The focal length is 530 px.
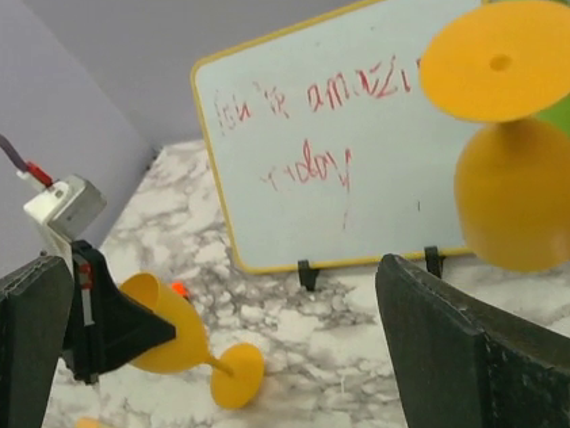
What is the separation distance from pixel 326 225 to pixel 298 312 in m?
0.112

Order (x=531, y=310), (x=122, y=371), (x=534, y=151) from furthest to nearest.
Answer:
(x=122, y=371), (x=531, y=310), (x=534, y=151)

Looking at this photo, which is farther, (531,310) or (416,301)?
(531,310)

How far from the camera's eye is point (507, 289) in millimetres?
551

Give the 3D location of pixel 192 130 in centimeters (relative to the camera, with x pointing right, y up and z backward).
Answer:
(-18.0, 16.2, -102.3)

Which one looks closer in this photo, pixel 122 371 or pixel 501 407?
pixel 501 407

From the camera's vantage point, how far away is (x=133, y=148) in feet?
3.512

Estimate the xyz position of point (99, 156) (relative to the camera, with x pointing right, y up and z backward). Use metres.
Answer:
(-0.359, 0.111, -0.997)

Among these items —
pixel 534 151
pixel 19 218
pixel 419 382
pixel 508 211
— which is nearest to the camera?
pixel 419 382

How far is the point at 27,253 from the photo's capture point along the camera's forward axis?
0.867 meters

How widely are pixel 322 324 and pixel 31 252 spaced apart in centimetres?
54.2

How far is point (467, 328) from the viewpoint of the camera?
93 millimetres

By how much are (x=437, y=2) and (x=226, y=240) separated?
0.435 m

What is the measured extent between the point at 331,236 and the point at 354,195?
5.7cm

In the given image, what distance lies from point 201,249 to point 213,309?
121 millimetres

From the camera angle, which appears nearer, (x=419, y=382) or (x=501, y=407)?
(x=501, y=407)

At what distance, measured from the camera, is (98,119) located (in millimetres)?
998

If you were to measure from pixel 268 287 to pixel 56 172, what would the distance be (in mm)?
478

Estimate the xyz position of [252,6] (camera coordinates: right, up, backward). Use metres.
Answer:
(-0.045, 0.288, -0.726)

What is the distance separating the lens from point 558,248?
342mm

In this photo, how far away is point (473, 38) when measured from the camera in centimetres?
27.1

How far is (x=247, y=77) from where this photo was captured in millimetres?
630

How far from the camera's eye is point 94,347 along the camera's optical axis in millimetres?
399
